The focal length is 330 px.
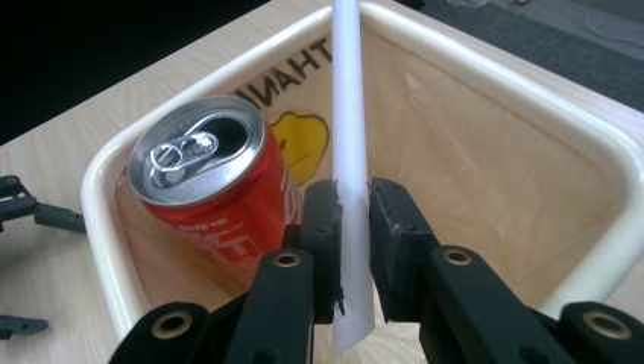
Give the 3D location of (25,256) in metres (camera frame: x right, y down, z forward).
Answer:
(-0.269, 0.068, 0.298)

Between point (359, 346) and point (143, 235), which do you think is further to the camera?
point (359, 346)

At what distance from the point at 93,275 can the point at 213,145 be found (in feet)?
0.765

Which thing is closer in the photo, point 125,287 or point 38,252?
point 125,287

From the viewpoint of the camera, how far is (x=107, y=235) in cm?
11.8

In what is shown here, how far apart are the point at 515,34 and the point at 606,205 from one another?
1509mm

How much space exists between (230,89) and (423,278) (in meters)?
0.125

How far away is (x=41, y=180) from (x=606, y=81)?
1519 mm

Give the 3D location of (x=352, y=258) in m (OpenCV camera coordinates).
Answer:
(0.008, 0.021, 0.089)

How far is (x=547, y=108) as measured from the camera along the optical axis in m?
0.110

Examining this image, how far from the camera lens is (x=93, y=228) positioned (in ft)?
0.394

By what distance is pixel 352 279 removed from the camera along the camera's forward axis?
87 mm

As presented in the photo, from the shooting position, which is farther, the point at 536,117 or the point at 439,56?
the point at 439,56

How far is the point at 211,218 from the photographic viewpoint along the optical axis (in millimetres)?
118

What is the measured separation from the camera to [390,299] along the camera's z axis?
0.078m

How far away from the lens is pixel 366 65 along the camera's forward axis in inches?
6.98

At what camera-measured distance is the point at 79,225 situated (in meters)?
0.286
